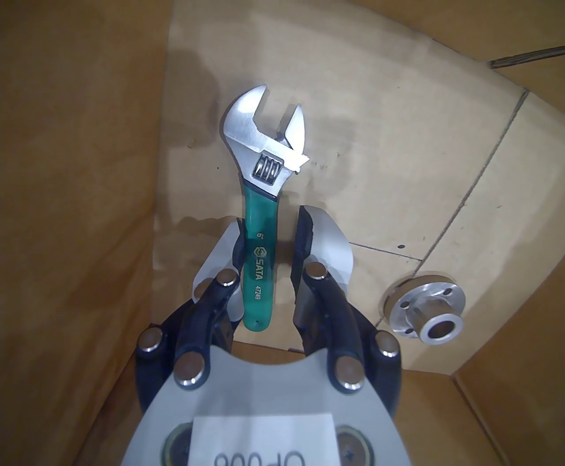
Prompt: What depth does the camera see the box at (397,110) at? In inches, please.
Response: roughly 4.1 inches

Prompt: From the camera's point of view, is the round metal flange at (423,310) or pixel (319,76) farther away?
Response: the round metal flange at (423,310)

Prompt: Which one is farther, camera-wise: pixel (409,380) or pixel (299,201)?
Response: pixel (409,380)

